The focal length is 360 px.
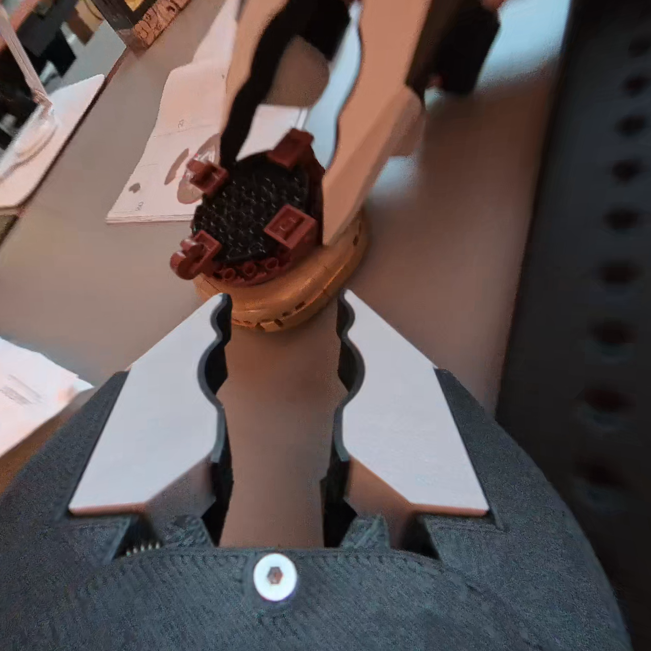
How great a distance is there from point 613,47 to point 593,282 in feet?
0.37

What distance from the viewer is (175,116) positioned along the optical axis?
0.33 meters

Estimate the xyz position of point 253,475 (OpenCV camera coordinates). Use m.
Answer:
(-0.034, 0.069, 0.163)

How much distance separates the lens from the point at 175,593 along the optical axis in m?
0.05

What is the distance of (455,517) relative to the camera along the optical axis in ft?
0.21

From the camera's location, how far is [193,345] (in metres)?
0.10

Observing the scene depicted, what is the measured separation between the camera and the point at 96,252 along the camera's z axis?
289 mm

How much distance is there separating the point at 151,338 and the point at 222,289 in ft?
0.26

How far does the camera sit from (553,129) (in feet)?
0.56

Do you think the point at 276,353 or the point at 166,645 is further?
the point at 276,353

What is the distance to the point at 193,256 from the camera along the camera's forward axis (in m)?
0.16

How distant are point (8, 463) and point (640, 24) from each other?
41.1 cm

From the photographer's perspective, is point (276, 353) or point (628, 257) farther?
point (276, 353)

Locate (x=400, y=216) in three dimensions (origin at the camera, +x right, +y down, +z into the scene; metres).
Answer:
(0.038, -0.057, 0.195)

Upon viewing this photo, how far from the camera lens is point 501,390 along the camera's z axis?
135 mm

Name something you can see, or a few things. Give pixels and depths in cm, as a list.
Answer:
- model (257,219): 16.7 cm

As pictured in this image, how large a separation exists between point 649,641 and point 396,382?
8.5 centimetres

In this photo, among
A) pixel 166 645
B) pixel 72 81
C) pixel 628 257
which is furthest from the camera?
pixel 72 81
